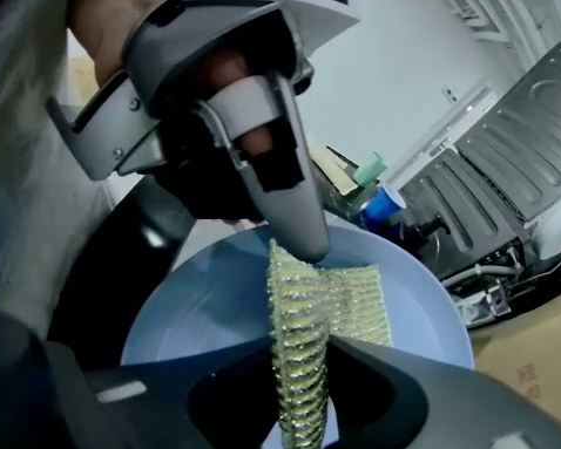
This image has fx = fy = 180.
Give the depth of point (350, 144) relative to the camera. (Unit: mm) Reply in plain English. About 2006 mm.
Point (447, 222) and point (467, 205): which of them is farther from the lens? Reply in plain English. That's point (447, 222).
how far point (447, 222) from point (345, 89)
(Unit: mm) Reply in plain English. Best guess: 1807 mm.
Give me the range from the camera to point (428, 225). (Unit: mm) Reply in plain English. Close to 247 mm.
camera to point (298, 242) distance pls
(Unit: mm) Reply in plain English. That's 95 mm.
